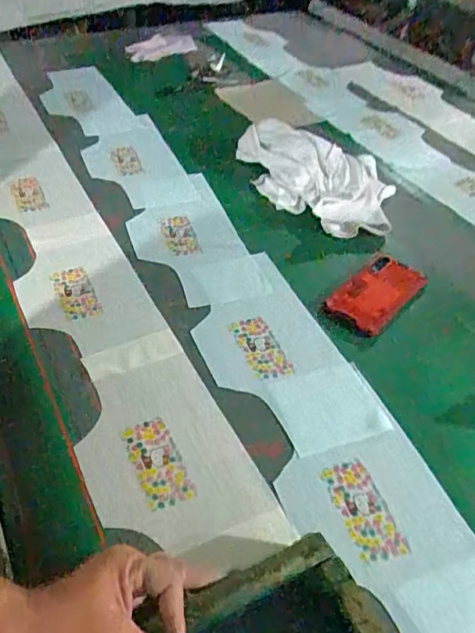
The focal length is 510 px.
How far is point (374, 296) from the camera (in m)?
0.71
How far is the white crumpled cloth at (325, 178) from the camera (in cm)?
89.7
